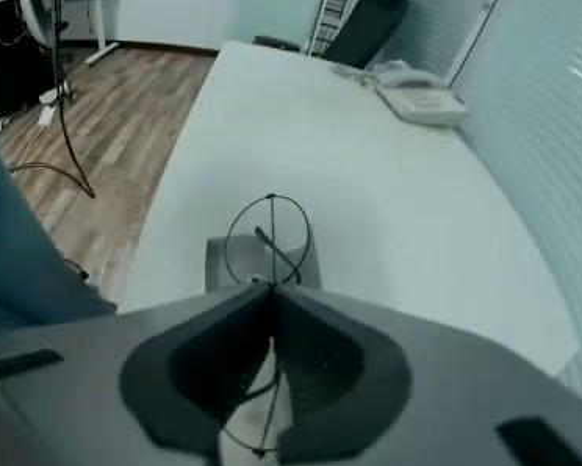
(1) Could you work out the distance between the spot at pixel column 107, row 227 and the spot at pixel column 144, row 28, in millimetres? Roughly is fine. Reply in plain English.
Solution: The spot at pixel column 144, row 28 lies at a distance from the spot at pixel column 107, row 227 of about 2340 millimeters.
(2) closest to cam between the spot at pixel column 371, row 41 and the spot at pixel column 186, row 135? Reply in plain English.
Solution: Between the spot at pixel column 371, row 41 and the spot at pixel column 186, row 135, the one closer to the camera is the spot at pixel column 186, row 135.
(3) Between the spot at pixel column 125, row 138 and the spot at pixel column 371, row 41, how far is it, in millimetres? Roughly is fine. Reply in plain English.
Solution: The Euclidean distance from the spot at pixel column 371, row 41 to the spot at pixel column 125, row 138 measures 1475 millimeters.
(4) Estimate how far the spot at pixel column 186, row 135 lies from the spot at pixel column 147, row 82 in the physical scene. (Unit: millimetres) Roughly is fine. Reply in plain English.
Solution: As the crow flies, the spot at pixel column 147, row 82 to the spot at pixel column 186, row 135 is 2024 millimeters.
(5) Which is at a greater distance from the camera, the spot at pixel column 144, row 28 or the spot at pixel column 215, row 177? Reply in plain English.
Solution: Between the spot at pixel column 144, row 28 and the spot at pixel column 215, row 177, the object deeper in the scene is the spot at pixel column 144, row 28.
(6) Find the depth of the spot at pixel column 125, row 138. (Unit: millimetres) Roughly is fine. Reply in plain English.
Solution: The depth of the spot at pixel column 125, row 138 is 1219 millimeters.
